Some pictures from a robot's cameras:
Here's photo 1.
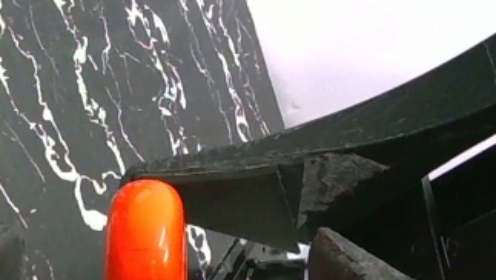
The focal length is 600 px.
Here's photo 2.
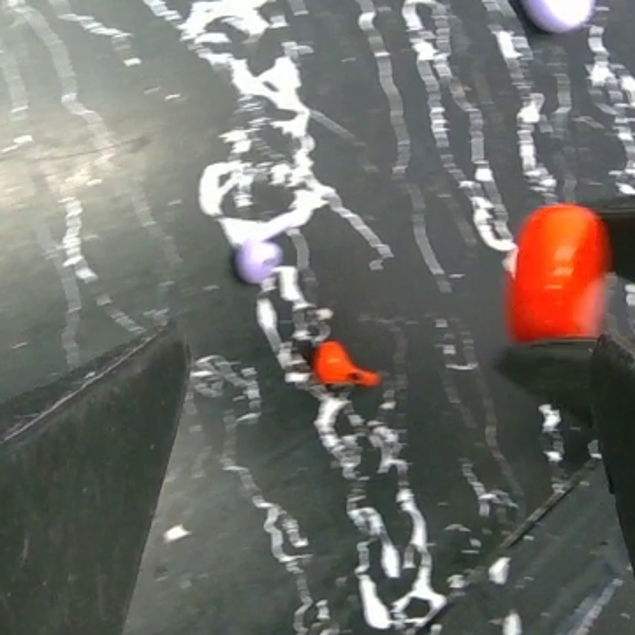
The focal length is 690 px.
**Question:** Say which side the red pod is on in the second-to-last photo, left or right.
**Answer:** left

